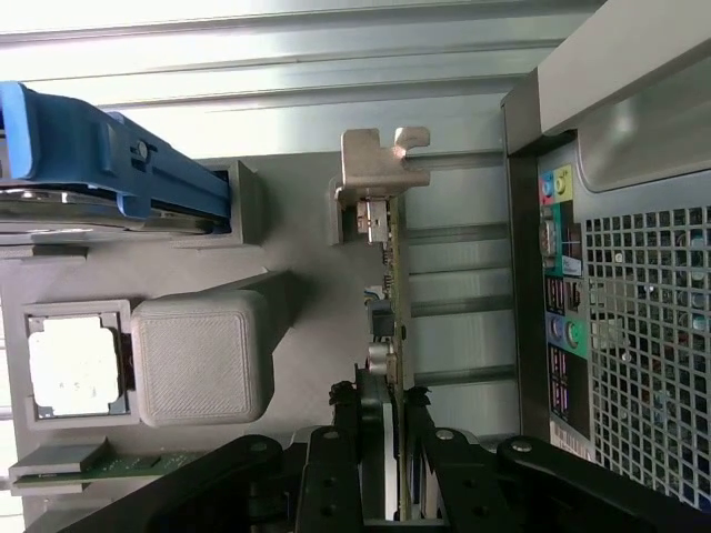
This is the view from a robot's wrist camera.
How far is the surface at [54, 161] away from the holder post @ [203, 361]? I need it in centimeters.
About 4.7 centimeters.
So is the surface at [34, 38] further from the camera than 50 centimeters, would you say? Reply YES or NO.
NO.
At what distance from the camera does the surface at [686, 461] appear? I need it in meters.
About 0.137 meters.
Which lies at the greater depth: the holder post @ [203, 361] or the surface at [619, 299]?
The surface at [619, 299].
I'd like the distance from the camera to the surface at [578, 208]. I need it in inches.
About 7.4 inches.
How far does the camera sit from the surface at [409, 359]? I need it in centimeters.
About 24.4 centimeters.
